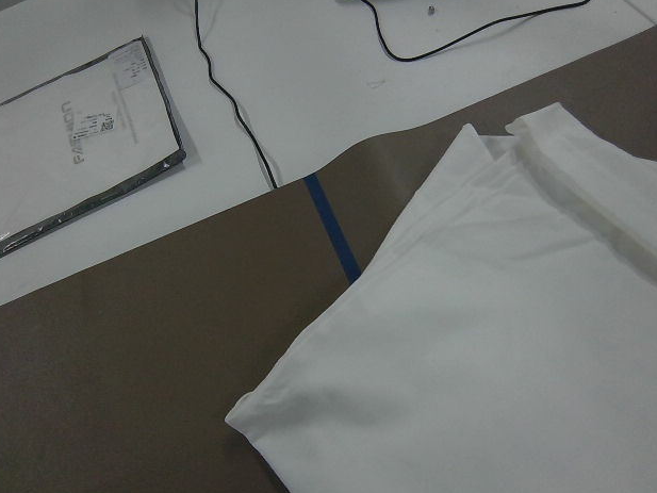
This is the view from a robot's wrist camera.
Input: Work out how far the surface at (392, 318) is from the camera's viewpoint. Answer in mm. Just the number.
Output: 311
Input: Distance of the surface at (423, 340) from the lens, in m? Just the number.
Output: 0.302
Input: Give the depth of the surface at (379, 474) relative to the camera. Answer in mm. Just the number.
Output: 270
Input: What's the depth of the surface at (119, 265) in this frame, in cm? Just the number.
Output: 37.8
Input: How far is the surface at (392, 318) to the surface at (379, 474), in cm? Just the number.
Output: 9.0
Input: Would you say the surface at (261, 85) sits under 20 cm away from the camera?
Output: no
